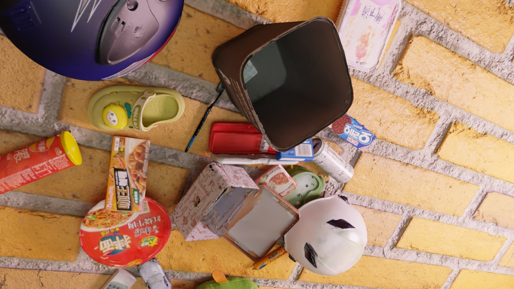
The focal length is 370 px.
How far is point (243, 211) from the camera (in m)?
0.807
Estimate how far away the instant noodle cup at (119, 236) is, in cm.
83.6
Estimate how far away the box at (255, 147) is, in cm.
84.6
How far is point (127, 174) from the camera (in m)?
0.756
